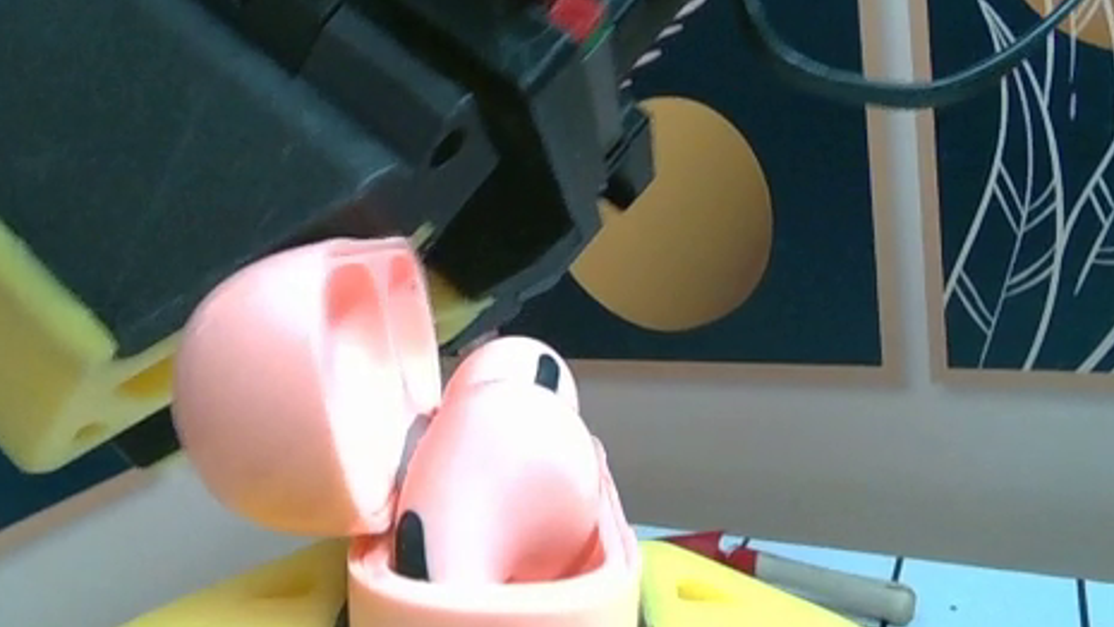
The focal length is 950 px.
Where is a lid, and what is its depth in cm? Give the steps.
Pixel: (305, 362)
Edges: (306, 247), (306, 534)
Size in pixels = 534 - 247 = 287 px
Physical size ≈ 2.1 cm
Depth = focal length * physical size / size in pixels = 950 * 2.1 / 287 = 7.0 cm
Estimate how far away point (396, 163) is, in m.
0.101
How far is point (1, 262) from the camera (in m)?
0.107
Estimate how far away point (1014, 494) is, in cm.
63.2
